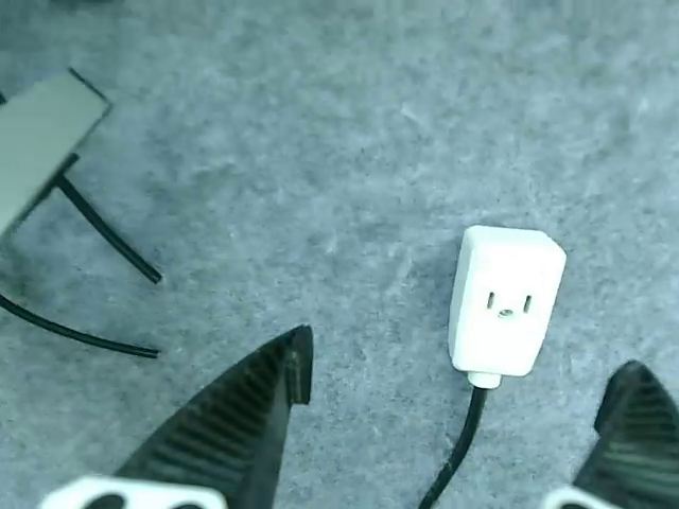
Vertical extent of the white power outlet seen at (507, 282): 2.5 cm.
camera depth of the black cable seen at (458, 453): 20.1 cm.
